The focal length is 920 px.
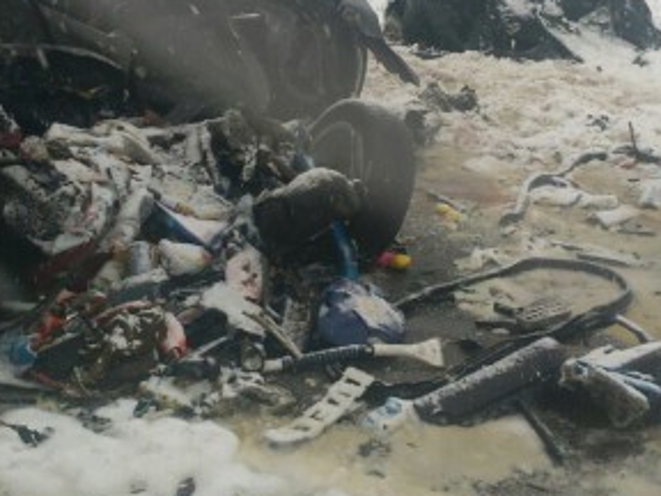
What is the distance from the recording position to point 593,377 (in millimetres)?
3476

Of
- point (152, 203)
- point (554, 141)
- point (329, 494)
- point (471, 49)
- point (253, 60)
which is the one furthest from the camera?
point (471, 49)

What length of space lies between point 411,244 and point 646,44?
6321 mm

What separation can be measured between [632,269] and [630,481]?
207cm

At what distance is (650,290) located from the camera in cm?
477

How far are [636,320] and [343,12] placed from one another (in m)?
2.66

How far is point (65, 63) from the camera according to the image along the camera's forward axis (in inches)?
182

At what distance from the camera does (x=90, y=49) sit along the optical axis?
4672 mm

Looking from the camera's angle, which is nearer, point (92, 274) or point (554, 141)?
point (92, 274)

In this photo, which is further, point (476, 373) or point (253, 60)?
point (253, 60)

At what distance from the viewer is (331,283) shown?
4278 millimetres

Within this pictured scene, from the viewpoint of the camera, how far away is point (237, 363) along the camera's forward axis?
381 centimetres

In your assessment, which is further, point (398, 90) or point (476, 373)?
point (398, 90)

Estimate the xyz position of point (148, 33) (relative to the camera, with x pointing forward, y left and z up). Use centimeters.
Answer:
(492, 99, 116)

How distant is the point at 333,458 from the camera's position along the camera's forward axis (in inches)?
128

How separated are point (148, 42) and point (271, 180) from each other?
40.7 inches

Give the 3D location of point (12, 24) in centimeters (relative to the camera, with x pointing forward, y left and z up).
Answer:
(439, 152, 108)

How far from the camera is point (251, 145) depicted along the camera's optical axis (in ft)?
15.8

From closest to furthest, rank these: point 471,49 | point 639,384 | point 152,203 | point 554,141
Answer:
point 639,384, point 152,203, point 554,141, point 471,49

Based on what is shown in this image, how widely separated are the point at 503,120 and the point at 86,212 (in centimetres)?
479

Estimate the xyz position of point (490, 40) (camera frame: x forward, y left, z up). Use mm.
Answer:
(9988, -1783, 2317)

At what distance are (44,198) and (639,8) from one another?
8636 millimetres

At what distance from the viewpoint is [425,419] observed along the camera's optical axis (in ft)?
11.5
